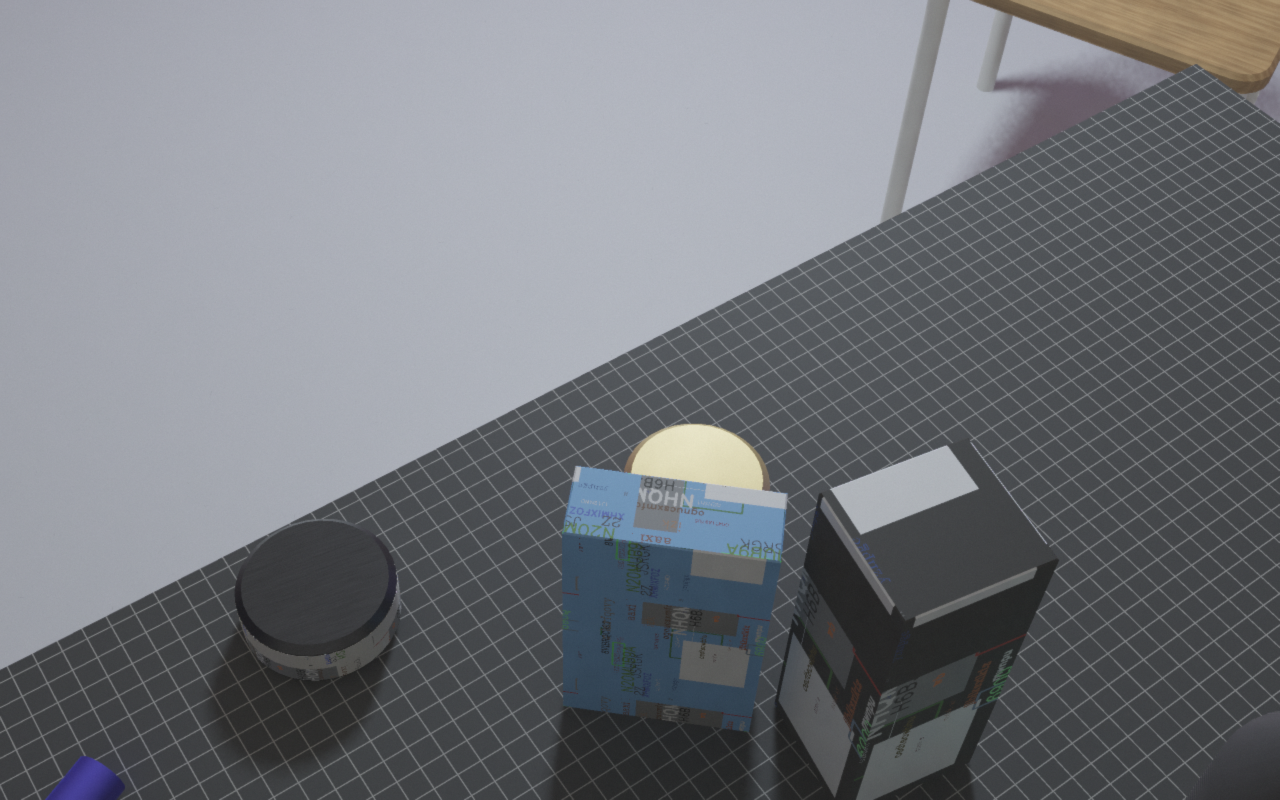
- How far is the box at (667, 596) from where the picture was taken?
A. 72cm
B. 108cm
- A. 72cm
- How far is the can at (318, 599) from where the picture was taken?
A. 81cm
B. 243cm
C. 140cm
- A. 81cm
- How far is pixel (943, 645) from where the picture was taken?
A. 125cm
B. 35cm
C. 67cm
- C. 67cm
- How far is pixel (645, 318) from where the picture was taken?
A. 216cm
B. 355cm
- A. 216cm
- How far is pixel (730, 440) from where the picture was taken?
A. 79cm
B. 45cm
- A. 79cm
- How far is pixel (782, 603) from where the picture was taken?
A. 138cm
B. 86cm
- B. 86cm
